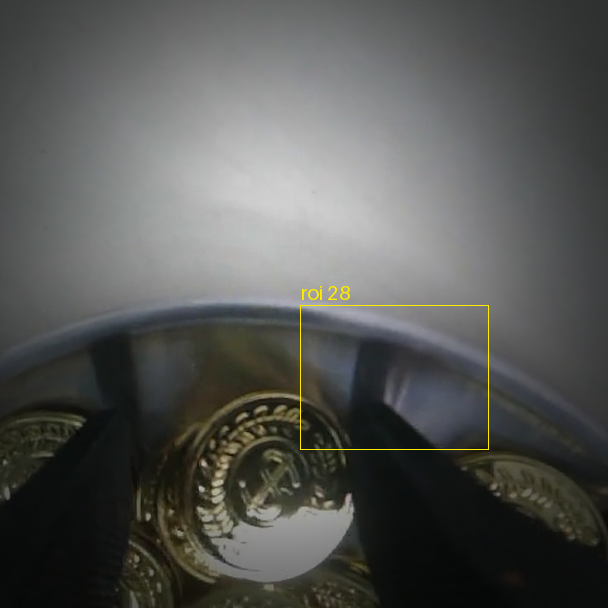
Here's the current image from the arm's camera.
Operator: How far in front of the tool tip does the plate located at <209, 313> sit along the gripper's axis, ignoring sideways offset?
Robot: 12 mm
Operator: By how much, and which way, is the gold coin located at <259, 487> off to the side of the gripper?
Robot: 3 mm right
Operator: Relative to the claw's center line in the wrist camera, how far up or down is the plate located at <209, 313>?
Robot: 25 mm up
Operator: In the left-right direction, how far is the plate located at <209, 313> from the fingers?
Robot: 6 mm left
